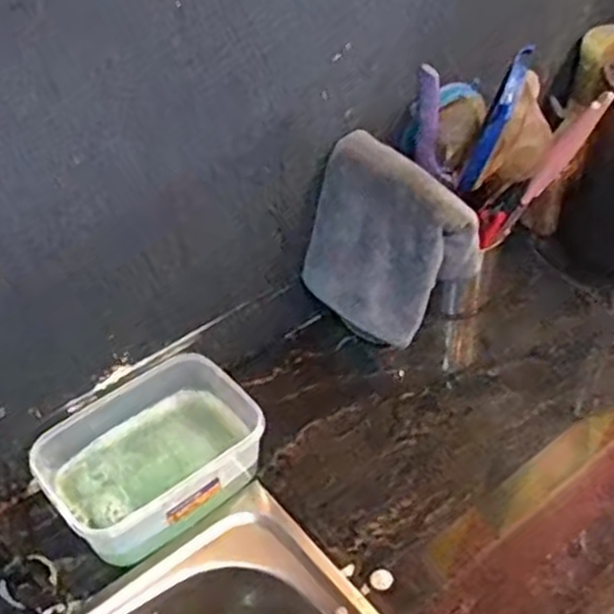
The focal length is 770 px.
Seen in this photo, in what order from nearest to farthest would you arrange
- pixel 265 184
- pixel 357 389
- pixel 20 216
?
pixel 20 216 < pixel 265 184 < pixel 357 389

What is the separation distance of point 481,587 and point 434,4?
1.877 ft

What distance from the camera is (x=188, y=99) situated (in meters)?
0.659

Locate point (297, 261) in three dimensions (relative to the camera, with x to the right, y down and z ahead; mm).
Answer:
(-11, -48, 854)

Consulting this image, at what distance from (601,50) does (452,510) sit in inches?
21.89

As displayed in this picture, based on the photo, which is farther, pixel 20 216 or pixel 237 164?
pixel 237 164

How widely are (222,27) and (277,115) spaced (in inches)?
4.39

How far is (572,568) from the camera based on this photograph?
2.264ft

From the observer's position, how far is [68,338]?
71.1 centimetres

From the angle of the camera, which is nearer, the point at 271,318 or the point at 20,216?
the point at 20,216

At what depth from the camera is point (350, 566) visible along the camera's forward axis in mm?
702

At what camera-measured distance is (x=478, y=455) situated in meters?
0.778

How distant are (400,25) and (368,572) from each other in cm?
53.7

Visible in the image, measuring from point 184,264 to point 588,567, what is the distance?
0.475 m

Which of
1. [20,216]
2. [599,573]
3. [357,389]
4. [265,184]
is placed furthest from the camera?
[357,389]

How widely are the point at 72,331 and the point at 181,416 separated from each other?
0.150 meters

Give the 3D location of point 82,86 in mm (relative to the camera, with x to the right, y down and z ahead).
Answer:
(-167, -163, 589)

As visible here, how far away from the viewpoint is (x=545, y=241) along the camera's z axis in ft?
3.396

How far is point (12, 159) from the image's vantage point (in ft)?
1.913

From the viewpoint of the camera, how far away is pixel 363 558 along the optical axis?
71.1 centimetres

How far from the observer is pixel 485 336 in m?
0.972

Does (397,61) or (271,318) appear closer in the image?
(397,61)

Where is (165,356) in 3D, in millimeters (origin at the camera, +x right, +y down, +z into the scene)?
(-147, 53, 807)
